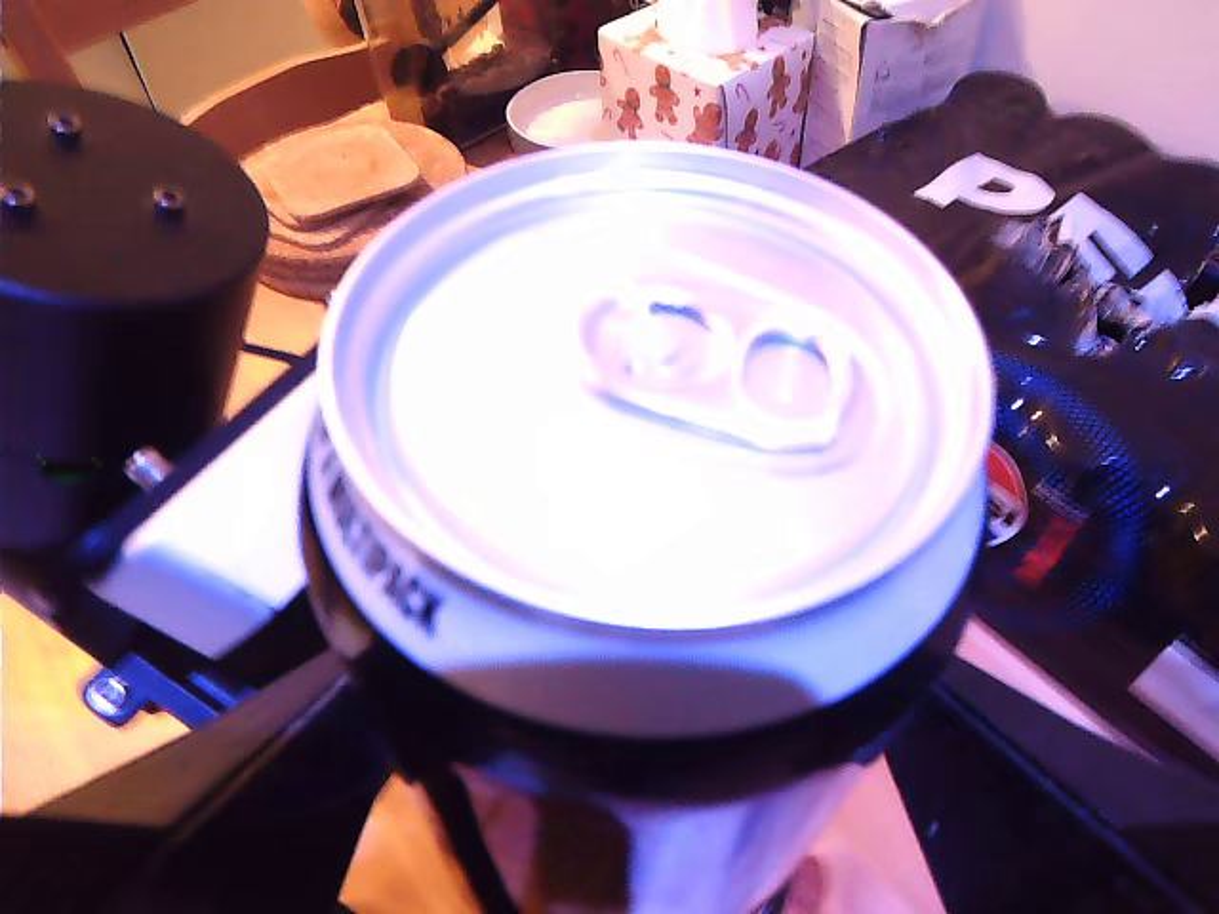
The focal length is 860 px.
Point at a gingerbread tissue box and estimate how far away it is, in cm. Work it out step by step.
Location: (696, 71)
Opposite edges: (600, 57), (810, 88)
Span in the image = sqrt((810 - 600)**2 + (88 - 57)**2) = 212 px
Physical span ~ 14.6 cm
Distance = focal length * physical span / span in the image = 860 * 14.6 / 212 = 59.2 cm
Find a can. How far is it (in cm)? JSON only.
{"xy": [644, 496], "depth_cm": 7.0}
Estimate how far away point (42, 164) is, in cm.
14.9
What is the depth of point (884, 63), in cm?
55.3
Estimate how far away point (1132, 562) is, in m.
0.345
